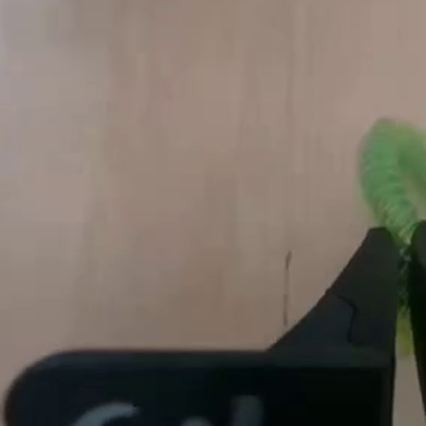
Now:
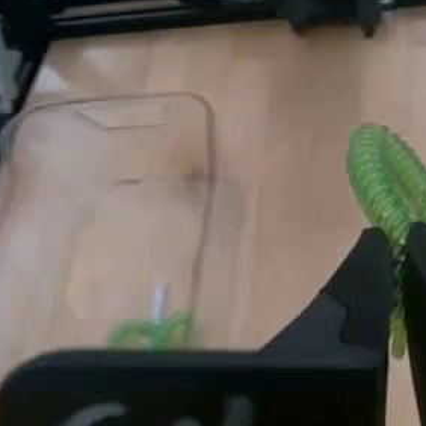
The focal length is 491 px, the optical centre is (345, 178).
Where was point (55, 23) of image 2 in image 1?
out of view
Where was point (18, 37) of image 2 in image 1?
out of view
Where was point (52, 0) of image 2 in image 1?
out of view
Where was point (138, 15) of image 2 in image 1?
out of view
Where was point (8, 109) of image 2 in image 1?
out of view
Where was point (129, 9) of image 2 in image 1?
out of view
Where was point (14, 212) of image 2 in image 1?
out of view
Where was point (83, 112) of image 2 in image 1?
out of view
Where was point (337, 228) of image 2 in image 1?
out of view
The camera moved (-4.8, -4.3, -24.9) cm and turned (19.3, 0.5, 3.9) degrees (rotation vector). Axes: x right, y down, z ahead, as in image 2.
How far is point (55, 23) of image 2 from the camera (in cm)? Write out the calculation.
In image 1: out of view, so can't triangulate
Depth by eye ~ 57.0 cm
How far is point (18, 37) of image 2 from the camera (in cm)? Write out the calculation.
In image 1: out of view, so can't triangulate
Depth by eye ~ 55.2 cm
